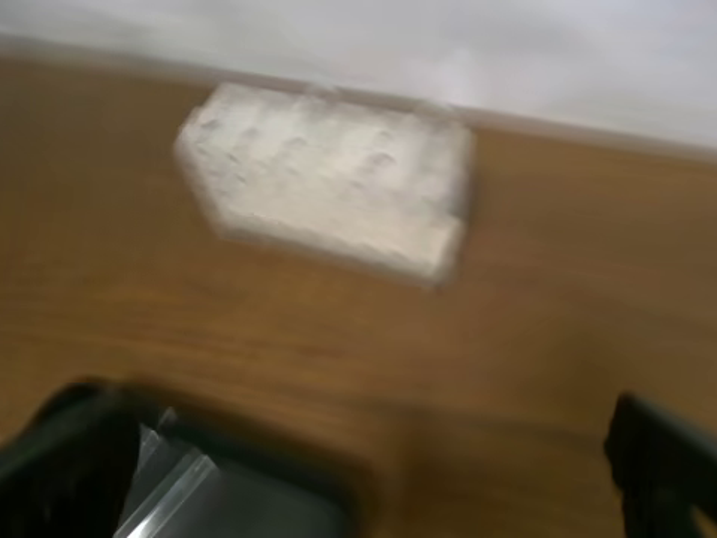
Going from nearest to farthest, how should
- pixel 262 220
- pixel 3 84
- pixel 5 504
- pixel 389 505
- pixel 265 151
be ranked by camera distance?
pixel 5 504
pixel 389 505
pixel 265 151
pixel 262 220
pixel 3 84

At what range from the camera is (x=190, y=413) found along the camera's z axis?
0.304 meters

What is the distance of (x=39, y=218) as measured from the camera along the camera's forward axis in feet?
1.389

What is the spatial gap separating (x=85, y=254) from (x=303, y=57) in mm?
263

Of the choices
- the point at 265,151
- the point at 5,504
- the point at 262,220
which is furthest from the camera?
the point at 262,220

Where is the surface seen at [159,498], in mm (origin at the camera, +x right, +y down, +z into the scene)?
(-111, 128, 273)

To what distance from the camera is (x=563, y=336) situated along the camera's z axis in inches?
12.15

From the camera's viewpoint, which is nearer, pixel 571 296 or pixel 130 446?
pixel 130 446

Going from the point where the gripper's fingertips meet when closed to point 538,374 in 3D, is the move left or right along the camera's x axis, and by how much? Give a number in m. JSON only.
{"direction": "right", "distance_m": 0.108}

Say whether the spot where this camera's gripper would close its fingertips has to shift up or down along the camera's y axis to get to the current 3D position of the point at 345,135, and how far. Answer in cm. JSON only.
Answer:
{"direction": "up", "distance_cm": 11.4}

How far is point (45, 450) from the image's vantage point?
7.7 cm

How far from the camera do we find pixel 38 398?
0.322 m

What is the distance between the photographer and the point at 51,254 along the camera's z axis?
0.397 metres

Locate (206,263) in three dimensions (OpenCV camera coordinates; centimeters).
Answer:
(-11.5, -0.4, 37.4)

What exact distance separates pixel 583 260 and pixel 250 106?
253 mm

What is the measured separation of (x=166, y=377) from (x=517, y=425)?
0.728 ft

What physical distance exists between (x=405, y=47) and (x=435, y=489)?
0.345 m

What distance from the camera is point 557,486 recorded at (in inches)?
10.14

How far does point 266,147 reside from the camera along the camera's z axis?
1.014 ft

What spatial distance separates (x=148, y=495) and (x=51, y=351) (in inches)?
5.36

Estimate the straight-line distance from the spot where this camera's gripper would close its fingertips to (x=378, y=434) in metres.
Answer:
0.197

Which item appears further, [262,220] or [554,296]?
[262,220]

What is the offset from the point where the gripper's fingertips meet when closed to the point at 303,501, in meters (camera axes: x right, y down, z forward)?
(-0.032, 0.095, 0.167)

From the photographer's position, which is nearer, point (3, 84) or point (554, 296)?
point (554, 296)

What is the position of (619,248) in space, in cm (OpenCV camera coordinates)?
(18.6, -1.4, 34.3)

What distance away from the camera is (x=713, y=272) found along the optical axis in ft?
1.062

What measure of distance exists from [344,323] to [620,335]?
0.178 m
